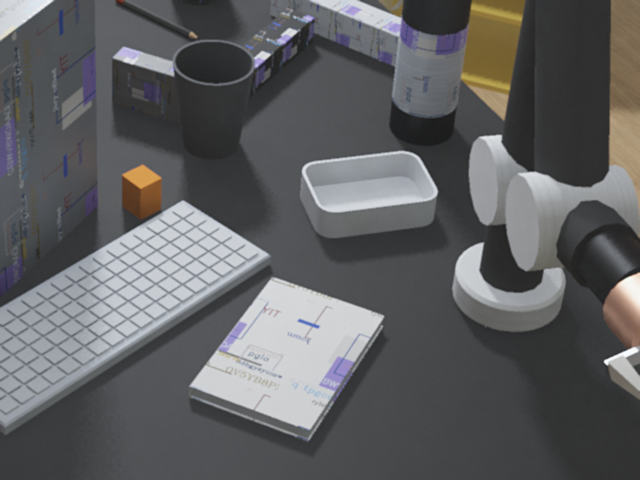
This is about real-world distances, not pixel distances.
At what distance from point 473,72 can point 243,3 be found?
1.359m

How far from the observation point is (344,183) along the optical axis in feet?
6.264

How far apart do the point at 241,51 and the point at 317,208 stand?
216mm

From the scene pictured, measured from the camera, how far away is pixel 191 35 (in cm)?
211.9

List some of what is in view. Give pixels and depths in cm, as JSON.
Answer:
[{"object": "block", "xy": [141, 192], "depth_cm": 181.6}, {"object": "keyboard", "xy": [114, 306], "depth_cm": 170.1}]

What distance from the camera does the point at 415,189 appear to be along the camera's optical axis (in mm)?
1910

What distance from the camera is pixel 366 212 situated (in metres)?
1.827

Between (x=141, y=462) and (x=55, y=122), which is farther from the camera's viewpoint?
(x=55, y=122)

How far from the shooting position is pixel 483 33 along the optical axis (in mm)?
3614

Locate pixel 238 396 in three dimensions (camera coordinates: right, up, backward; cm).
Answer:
(-7.7, -14.8, -161.7)

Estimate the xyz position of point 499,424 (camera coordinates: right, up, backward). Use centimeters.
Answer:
(17.1, -17.6, -163.3)

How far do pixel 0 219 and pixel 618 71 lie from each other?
2.129 meters

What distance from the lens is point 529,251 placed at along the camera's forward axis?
1.505m

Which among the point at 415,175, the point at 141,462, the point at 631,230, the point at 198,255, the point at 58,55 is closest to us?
the point at 631,230

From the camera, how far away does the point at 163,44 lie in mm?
2111

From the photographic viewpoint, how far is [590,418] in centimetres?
164.8

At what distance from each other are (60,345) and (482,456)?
41.7 centimetres
